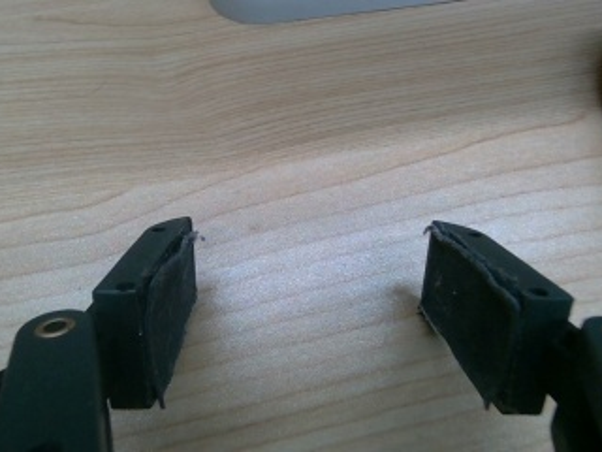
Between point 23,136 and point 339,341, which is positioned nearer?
point 339,341

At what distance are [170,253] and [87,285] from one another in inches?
1.63

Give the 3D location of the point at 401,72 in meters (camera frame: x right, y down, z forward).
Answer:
(0.037, -0.057, 0.154)

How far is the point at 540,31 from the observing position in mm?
171

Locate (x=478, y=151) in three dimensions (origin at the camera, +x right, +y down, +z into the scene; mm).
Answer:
(58, -24, 137)

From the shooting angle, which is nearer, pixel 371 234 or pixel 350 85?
pixel 371 234

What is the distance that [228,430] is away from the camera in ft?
0.297

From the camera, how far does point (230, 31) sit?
15.9 centimetres

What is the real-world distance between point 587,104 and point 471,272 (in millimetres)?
114

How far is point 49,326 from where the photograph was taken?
61mm

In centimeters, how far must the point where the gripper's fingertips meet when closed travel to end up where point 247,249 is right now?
1.7

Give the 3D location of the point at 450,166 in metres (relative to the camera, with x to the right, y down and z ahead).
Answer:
(0.047, -0.019, 0.133)

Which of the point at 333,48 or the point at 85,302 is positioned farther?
the point at 333,48

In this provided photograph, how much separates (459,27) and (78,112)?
0.151 metres

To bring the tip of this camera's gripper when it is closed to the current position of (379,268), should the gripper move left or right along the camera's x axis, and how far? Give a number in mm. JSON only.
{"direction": "right", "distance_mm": 19}

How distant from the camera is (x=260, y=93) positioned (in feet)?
0.470

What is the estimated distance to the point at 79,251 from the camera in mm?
108

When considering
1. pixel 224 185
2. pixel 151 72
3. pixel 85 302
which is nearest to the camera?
pixel 85 302

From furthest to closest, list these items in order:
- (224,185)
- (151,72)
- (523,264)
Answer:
(151,72) → (224,185) → (523,264)

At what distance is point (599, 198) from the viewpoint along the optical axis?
131 mm

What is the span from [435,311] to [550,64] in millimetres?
122

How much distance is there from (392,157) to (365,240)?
0.032 meters

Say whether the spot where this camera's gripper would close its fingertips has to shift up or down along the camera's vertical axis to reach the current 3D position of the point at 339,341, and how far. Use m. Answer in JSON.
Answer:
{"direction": "down", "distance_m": 0.022}

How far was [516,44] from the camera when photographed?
6.55 inches

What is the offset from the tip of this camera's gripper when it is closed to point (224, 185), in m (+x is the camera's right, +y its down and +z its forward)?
(-0.025, -0.019, 0.010)

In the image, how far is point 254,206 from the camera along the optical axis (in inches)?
4.74
